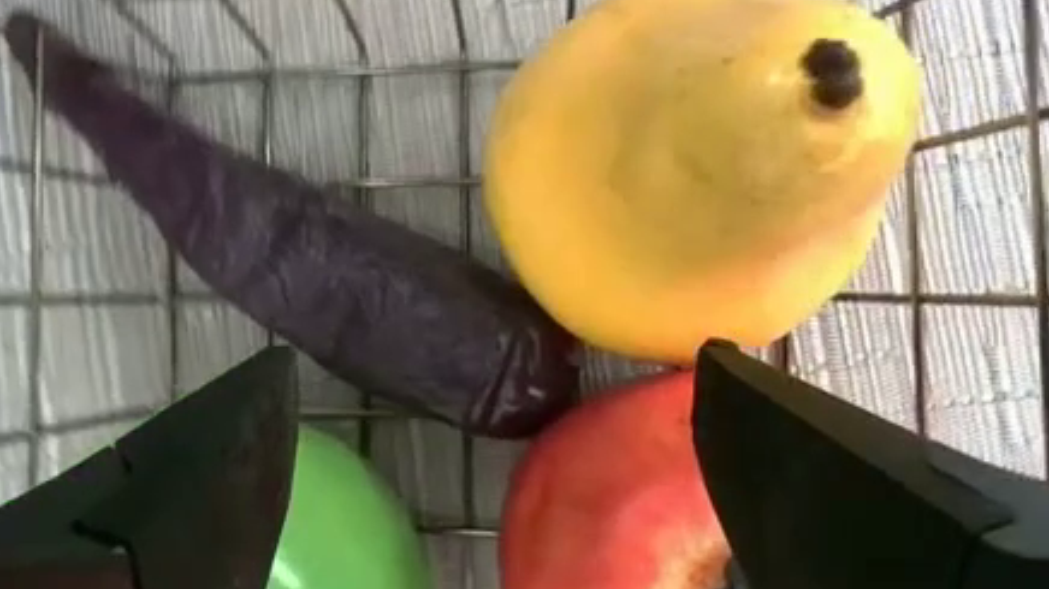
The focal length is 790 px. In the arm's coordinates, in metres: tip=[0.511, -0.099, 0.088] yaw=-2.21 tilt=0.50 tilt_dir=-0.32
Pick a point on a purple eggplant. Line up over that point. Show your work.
Purple eggplant: at (287, 260)
Where the gripper would land: (534, 371)
Offset right in the image ~ -0.053 m
Offset up in the image ~ 0.024 m
Image right, in the arm's axes = (cos(yaw), sin(yaw)) = (cos(-2.21), sin(-2.21)) = (-0.597, -0.803)
Image up, in the arm's axes = (-sin(yaw), cos(yaw)) = (0.803, -0.597)
Move = offset right * image right + offset up * image up = -0.053 * (-0.597, -0.803) + 0.024 * (0.803, -0.597) = (0.051, 0.028) m
Target = tip + move = (0.511, -0.099) + (0.051, 0.028) = (0.562, -0.071) m
Distance to move = sqrt(0.051**2 + 0.028**2) = 0.058 m
Lined up before moving (within 0.02 m)? 0.058 >= 0.02, so no
